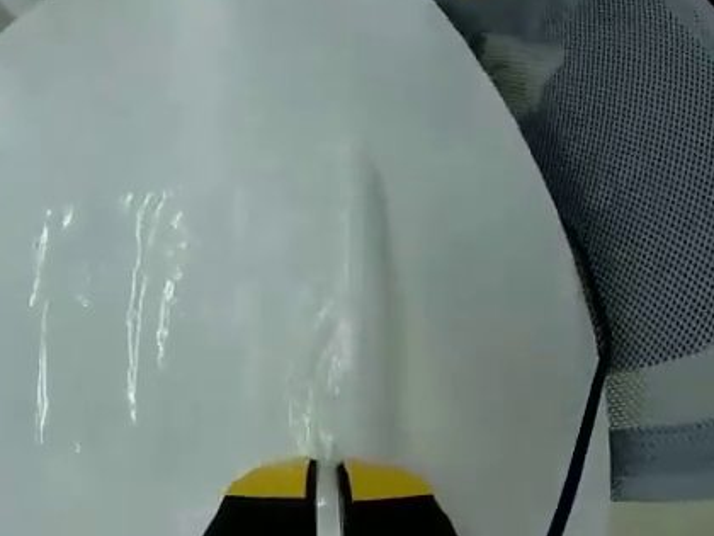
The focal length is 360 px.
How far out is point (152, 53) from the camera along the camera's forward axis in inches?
10.07

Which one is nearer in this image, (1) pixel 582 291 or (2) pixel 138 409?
(2) pixel 138 409

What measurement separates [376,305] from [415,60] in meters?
0.189

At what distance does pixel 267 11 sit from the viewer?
0.266 metres

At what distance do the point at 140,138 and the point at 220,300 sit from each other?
0.488ft

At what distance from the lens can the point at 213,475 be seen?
154mm

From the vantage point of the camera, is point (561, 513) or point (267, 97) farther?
point (267, 97)

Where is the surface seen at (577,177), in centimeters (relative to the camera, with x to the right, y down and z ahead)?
(14.9, -6.2, 20.5)

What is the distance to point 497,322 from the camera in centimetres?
18.0

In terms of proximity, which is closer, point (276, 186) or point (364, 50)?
point (276, 186)

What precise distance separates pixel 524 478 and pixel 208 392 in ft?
0.578

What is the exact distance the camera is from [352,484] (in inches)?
3.48

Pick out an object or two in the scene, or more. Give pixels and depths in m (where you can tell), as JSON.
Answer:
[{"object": "clear plastic zip bag", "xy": [220, 315]}, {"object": "grey mesh office chair", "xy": [697, 171]}, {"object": "white table", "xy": [196, 53], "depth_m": 0.250}]

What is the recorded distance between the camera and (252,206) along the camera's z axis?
20.1 cm

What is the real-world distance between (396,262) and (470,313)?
4.7 cm

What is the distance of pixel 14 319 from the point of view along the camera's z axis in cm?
17.8

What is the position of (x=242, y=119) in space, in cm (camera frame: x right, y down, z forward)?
(-7.5, -10.2, 22.2)

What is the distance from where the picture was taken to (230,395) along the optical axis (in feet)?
0.551
